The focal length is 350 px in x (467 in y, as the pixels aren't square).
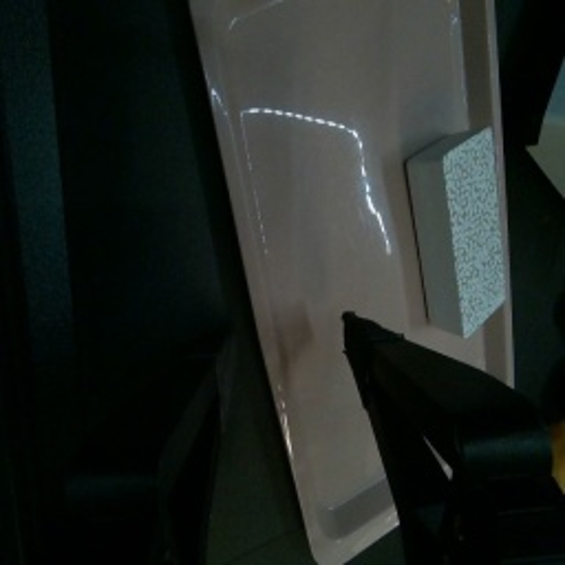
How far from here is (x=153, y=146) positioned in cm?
12.9

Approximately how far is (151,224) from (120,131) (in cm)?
2.7

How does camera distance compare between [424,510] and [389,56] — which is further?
[389,56]

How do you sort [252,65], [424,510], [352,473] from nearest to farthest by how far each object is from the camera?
[424,510] < [252,65] < [352,473]

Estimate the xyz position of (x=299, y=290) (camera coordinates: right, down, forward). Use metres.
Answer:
(0.007, 0.002, 0.159)

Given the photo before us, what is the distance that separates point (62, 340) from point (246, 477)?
9.2 centimetres

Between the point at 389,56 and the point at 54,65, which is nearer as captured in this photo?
the point at 54,65

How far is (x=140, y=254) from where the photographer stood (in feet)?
0.439

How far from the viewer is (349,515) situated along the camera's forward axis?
0.609ft

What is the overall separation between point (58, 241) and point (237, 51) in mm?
85

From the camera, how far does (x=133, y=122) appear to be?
126 millimetres

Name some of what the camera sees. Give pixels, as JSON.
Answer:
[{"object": "pale speckled block", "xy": [464, 221]}, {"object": "pink plate", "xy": [310, 199]}]

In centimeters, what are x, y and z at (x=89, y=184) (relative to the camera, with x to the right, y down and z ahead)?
(-7.0, -2.7, 12.4)

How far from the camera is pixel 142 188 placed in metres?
0.130

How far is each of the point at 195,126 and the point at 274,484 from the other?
0.130m

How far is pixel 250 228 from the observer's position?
0.144 meters

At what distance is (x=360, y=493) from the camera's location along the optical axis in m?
0.191

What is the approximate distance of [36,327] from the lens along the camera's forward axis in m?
0.125
